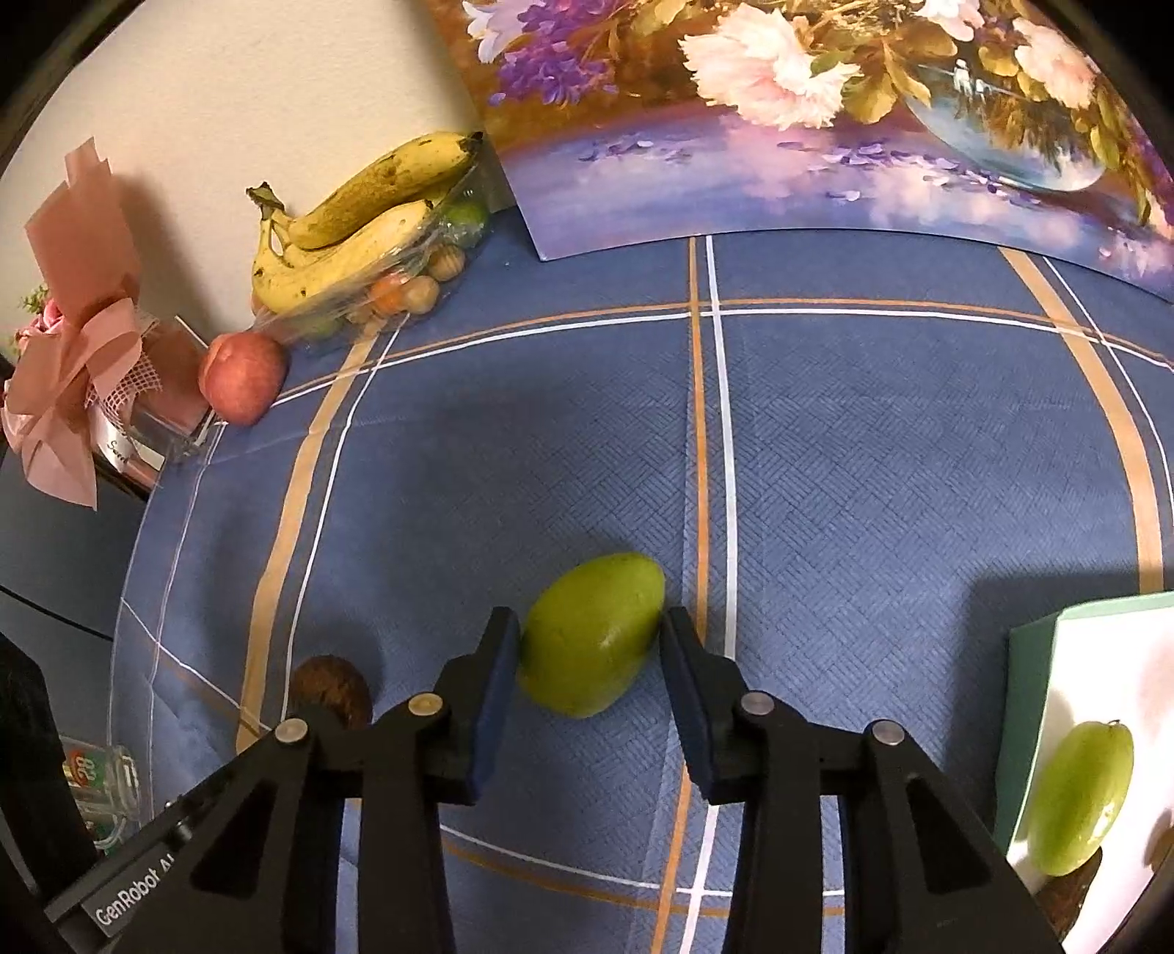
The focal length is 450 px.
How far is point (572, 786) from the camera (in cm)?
12.5
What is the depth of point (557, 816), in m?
0.122
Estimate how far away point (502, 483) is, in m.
0.179
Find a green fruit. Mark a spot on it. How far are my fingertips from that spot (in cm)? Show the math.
Where the fingertips would meet: pixel (588, 628), depth ≈ 12.9 cm
Green fruit: pixel (593, 633), depth ≈ 11.0 cm
Ahead = object depth - fingertip depth = 11.0 - 12.9 = -1.9 cm
Right of the fingertips ≈ 0.1 cm
Down from the fingertips ≈ -0.4 cm
Distance = √(ahead² + right² + down²) = √((-1.9)² + 0.1² + (-0.4)²) = 1.9 cm
